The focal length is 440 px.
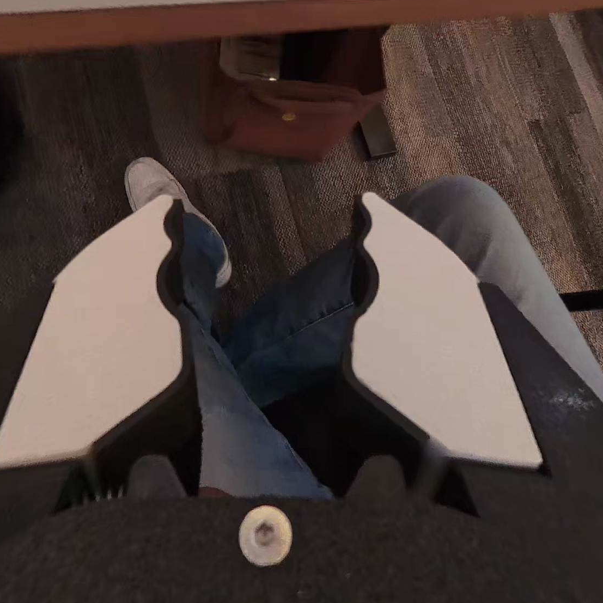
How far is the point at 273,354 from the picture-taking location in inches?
23.02

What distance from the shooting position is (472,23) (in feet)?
3.90

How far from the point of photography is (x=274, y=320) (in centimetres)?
58.0

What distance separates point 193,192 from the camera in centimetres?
88.8

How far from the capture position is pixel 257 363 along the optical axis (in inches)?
24.49

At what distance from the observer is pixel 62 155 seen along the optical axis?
80.4cm

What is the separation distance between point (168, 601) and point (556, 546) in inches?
1.76

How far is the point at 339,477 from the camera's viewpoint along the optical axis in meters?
0.44

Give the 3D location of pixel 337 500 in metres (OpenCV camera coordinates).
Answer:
(0.004, 0.023, 0.058)

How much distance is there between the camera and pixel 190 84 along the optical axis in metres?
0.90

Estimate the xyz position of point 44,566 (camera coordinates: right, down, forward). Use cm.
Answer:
(-2.8, 2.7, 5.0)

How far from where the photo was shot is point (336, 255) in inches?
19.70

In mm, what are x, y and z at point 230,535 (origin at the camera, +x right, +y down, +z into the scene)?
(-8, 26, 54)
